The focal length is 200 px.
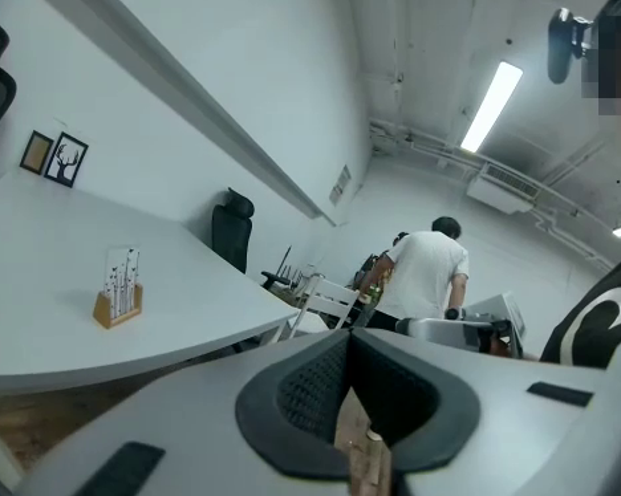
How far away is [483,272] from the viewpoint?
230.4 cm

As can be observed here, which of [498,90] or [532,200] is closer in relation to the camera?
[498,90]

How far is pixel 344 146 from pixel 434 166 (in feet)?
5.674

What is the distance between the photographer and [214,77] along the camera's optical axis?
0.800 metres

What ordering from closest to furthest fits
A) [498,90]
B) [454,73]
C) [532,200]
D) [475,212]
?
[498,90] < [454,73] < [532,200] < [475,212]

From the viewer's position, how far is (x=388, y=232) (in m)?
2.916

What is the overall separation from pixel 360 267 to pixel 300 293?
1.074m

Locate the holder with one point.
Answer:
[118, 296]

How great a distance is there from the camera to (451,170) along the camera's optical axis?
8.641 ft

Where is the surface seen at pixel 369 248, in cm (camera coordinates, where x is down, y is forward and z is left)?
(1.4, 298.5, -90.4)

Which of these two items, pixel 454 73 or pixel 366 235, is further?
pixel 366 235

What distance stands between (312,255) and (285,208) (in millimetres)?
1164

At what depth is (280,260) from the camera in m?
2.463

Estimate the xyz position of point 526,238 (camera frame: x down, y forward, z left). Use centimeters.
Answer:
(-11.9, 206.2, -337.8)

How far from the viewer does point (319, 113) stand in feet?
5.225

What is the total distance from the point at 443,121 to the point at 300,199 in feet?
6.799

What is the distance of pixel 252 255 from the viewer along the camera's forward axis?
6.503ft

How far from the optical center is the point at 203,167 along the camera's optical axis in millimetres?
1182
